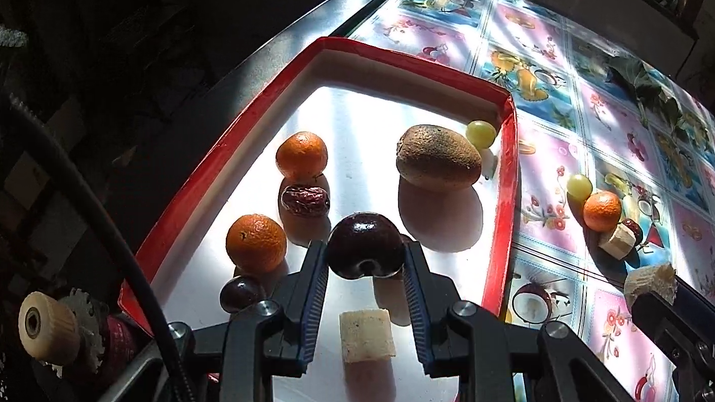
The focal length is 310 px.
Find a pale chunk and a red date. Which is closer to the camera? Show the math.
Pale chunk: pixel (367, 339), depth ≈ 13.9 cm
Red date: pixel (299, 200), depth ≈ 19.6 cm
Compare the depths: 13.9 < 19.6
Closer to the camera: pale chunk
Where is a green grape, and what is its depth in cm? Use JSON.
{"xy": [479, 133], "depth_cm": 24.5}
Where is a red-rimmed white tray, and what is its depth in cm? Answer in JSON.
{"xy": [350, 92], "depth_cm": 28.8}
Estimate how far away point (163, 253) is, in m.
0.170
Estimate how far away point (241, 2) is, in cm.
150.4
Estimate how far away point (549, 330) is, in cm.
6.3
